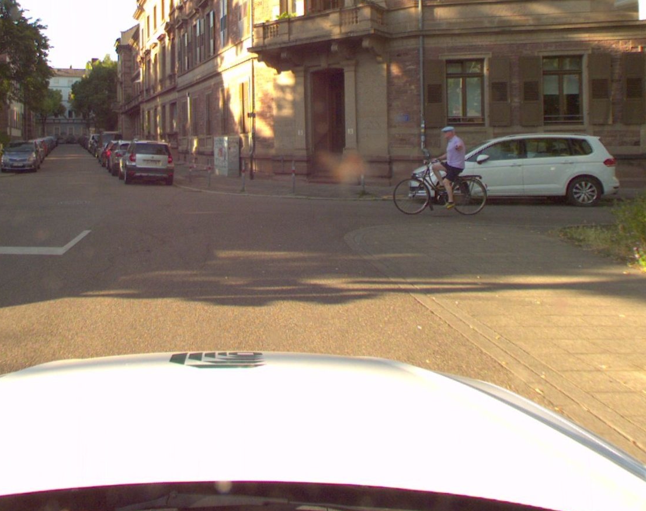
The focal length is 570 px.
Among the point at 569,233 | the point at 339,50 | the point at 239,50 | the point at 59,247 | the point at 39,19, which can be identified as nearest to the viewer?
the point at 59,247

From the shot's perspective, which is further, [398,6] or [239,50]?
[239,50]

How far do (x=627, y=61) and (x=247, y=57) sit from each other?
12.2 m

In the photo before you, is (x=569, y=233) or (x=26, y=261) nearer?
(x=26, y=261)

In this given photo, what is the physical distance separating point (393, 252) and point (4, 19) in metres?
32.3

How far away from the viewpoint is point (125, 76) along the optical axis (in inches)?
2445

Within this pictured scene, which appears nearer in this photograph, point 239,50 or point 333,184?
point 333,184

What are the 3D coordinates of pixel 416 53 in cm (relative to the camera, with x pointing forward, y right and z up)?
(1727, 281, 600)

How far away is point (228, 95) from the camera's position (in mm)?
23736

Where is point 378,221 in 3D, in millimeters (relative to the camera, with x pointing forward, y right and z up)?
(10104, 877, 597)

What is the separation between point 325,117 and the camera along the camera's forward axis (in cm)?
2042

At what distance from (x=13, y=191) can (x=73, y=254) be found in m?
8.69

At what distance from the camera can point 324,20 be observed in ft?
57.4

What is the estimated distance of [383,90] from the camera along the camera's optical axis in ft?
58.8

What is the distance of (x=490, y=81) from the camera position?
17.4m

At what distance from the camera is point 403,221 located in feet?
32.9

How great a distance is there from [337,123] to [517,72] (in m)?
6.15

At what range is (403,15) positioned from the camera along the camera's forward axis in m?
17.2

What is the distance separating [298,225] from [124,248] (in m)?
3.17

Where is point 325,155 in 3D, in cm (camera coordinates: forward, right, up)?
(2055, 4, 351)

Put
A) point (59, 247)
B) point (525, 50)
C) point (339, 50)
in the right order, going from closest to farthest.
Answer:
point (59, 247)
point (525, 50)
point (339, 50)

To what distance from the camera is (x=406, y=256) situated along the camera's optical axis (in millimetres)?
7212

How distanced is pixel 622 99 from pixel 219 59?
1532 centimetres
